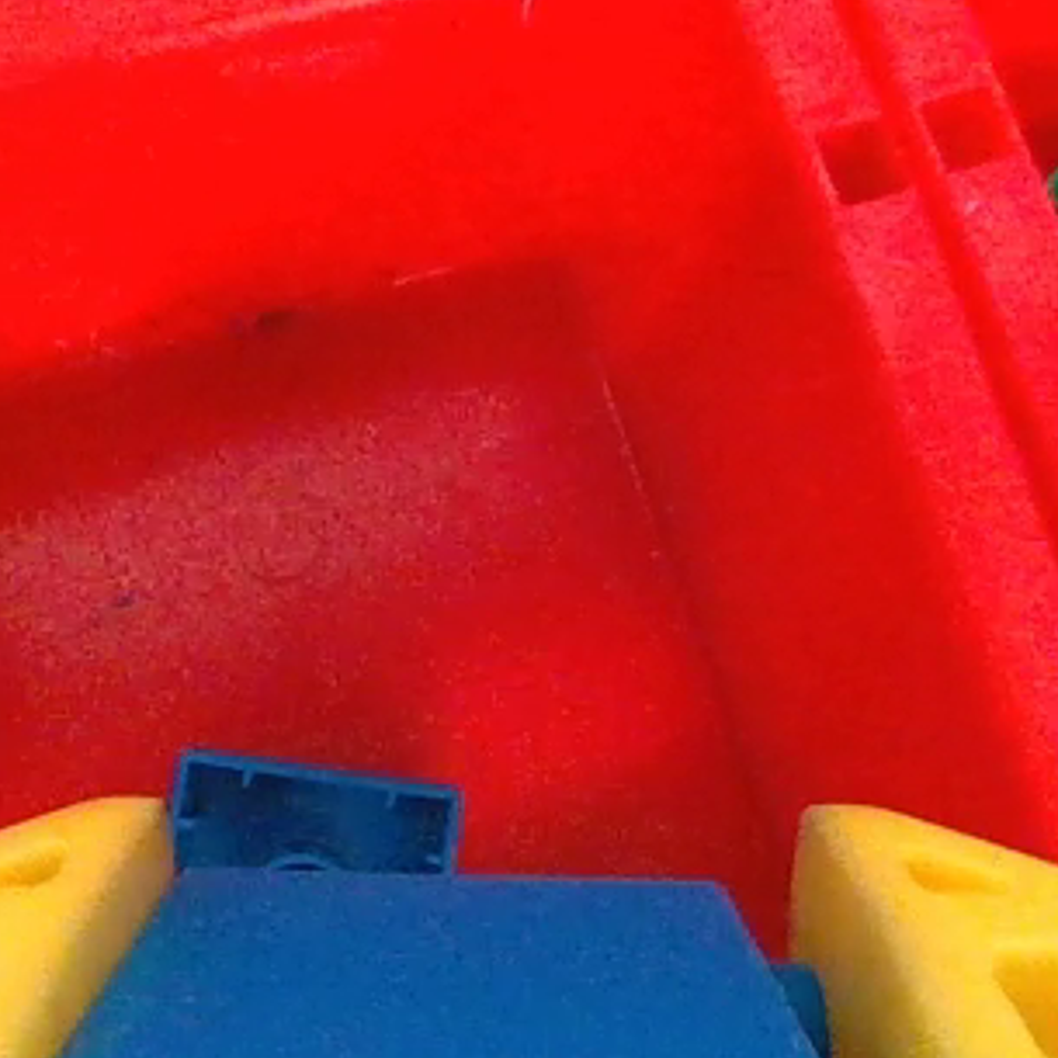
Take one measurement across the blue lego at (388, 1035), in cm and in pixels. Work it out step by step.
Physical span ≈ 3.9 cm
Edge pixels: (74, 1035), (806, 1035)
Span in pixels = 806 - 74 = 732 px
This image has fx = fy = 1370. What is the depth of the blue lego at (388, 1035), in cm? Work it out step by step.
Distance = focal length * physical span / span in pixels = 1370 * 3.9 / 732 = 7.3 cm
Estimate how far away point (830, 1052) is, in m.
0.09
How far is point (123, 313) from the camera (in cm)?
16.7
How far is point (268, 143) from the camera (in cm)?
13.5
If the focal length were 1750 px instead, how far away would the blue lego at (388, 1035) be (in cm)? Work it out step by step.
Distance = focal length * physical span / span in pixels = 1750 * 3.9 / 732 = 9.3 cm
